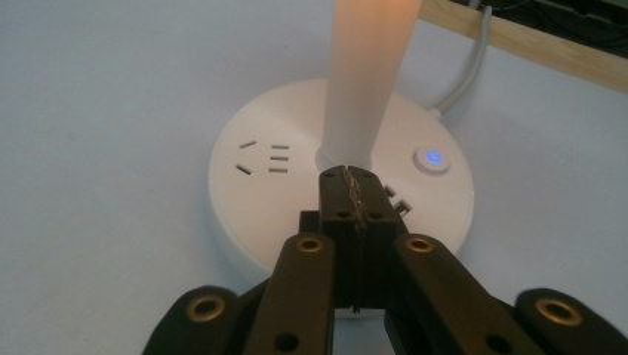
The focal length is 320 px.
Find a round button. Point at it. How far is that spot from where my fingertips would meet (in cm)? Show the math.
Where the fingertips would meet: pixel (338, 196), depth: about 11.2 cm
Round button: pixel (430, 159), depth: about 14.3 cm
Ahead = object depth - fingertip depth = 14.3 - 11.2 = 3.1 cm
Right of the fingertips: about 4.3 cm
Down from the fingertips: about -1.5 cm
Total distance = sqrt(ahead^2 + right^2 + down^2) = sqrt(3.1^2 + 4.3^2 + (-1.5)^2) = 5.5 cm
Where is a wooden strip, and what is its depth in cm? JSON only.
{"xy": [554, 52], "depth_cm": 30.1}
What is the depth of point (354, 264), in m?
0.08
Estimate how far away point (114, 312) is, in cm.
12.7
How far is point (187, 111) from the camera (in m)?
0.19
